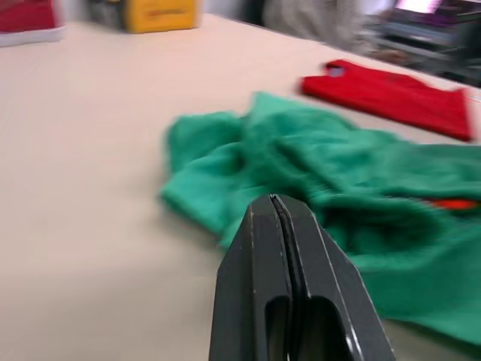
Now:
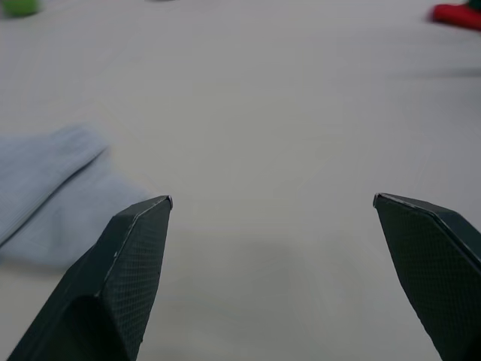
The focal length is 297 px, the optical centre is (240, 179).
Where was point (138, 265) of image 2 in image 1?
on the gripper
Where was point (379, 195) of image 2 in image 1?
on the gripper
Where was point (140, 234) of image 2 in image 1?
on the gripper
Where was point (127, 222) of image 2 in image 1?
on the gripper
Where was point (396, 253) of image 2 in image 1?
on the gripper
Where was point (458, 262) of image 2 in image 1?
on the gripper
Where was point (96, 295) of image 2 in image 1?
on the gripper
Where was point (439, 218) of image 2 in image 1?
on the gripper
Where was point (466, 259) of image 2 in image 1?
on the gripper
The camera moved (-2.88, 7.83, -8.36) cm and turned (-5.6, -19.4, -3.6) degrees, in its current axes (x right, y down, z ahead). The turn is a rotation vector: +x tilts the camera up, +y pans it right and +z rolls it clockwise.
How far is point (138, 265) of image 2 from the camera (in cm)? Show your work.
In image 1: it moves with the camera, so can't triangulate
Depth by eye ≈ 7.1 cm
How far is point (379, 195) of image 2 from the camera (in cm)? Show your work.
In image 1: it moves with the camera, so can't triangulate
Depth by eye ≈ 10.0 cm
